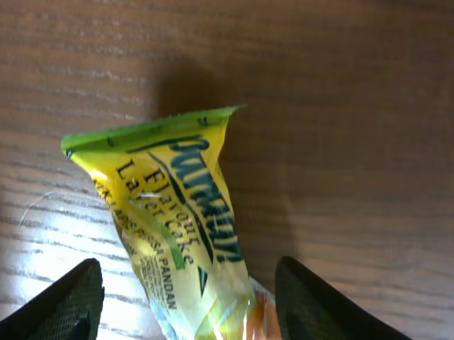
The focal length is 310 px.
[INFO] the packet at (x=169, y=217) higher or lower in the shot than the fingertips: Higher.
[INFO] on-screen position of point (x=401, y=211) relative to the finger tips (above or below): Above.
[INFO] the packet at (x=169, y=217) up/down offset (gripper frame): Up 0.9 inches.
